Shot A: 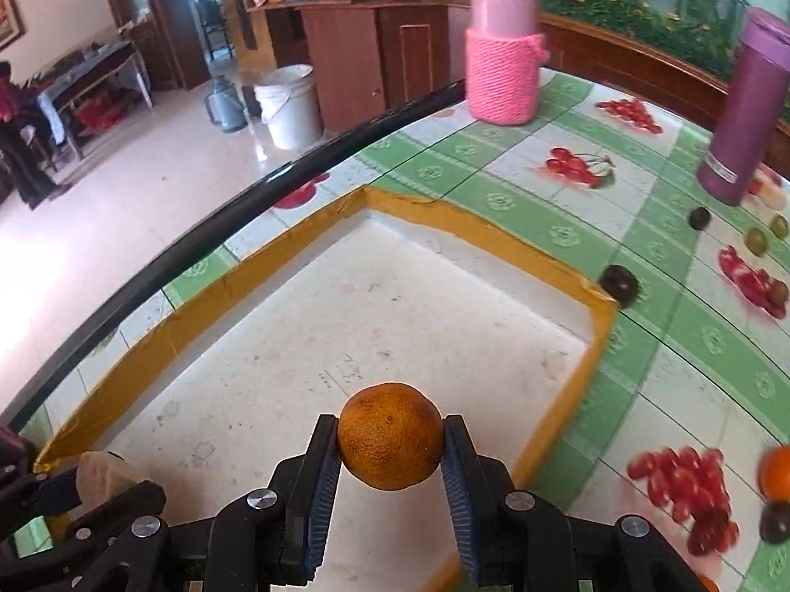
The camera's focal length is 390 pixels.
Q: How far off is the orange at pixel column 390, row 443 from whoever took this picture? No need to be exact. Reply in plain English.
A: The orange at pixel column 390, row 443 has a depth from the camera of 10 cm.
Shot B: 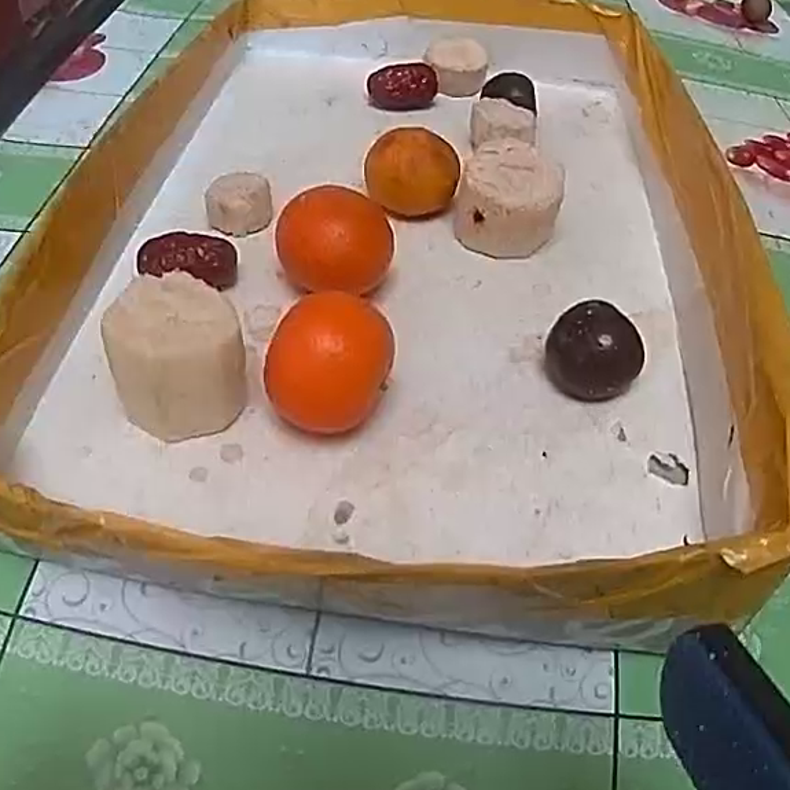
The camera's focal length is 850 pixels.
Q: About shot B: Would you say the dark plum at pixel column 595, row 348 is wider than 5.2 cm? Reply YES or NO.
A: NO
